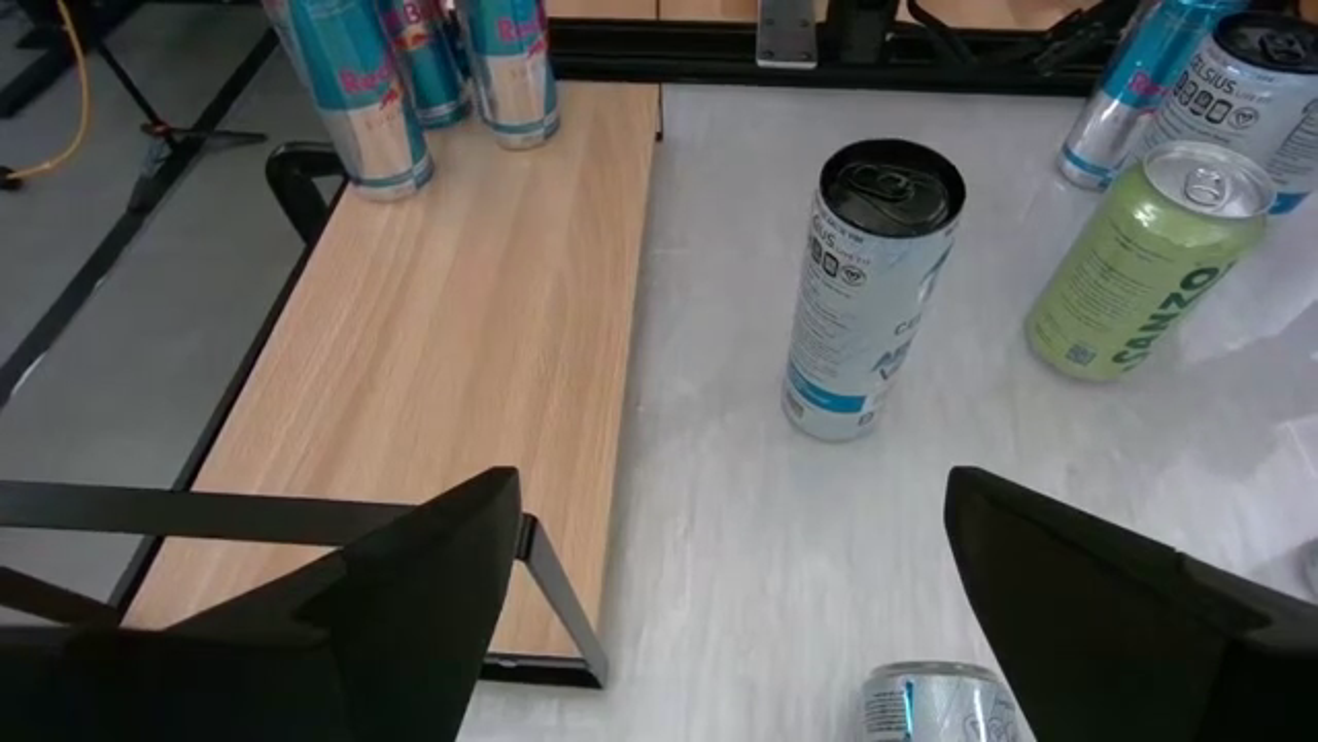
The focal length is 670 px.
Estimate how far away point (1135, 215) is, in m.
0.306
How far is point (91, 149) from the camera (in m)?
1.914
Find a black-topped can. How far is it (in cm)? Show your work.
Position in the image: (870, 289)
Endpoints: (801, 274), (925, 305)
Size in pixels = √((925 − 801)² + (305 − 274)²) = 128 px
Real size ≈ 5.2 cm
Depth = focal length × real size / size in pixels = 670 × 5.2 / 128 = 27.2 cm
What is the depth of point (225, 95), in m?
2.068
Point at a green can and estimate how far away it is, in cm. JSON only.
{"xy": [1143, 268], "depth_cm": 31.3}
